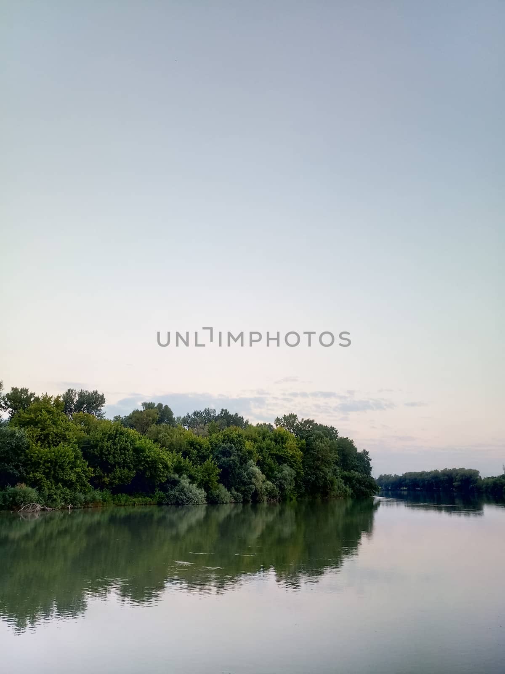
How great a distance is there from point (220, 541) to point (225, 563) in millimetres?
5906

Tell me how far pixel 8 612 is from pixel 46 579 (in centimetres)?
400

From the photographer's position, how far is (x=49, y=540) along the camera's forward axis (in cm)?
2494

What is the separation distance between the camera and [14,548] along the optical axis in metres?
22.1

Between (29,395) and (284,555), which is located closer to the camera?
(284,555)

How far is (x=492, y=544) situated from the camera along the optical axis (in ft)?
91.4

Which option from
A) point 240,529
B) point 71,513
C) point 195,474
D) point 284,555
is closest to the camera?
point 284,555

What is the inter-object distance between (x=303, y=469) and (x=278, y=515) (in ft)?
103

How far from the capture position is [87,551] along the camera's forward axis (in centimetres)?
2167

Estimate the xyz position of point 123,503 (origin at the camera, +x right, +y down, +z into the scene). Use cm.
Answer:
(-1175, 1518, 4994)

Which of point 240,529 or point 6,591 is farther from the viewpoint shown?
point 240,529

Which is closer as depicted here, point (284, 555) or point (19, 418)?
point (284, 555)

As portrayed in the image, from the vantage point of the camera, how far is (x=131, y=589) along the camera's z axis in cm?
1516

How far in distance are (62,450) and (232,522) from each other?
15566mm

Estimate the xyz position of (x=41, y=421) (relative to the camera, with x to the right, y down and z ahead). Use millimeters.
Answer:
(-17120, 6879, 44312)

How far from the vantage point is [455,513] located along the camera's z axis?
5194 cm

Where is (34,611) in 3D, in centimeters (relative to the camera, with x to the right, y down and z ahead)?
(-503, 632, 1260)

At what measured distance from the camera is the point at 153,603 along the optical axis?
1361cm

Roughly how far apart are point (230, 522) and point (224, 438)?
1072 inches

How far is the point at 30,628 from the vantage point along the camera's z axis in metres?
11.2

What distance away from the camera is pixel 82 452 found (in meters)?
49.2

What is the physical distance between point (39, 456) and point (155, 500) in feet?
47.4

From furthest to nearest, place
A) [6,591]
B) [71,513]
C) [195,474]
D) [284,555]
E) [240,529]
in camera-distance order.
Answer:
1. [195,474]
2. [71,513]
3. [240,529]
4. [284,555]
5. [6,591]
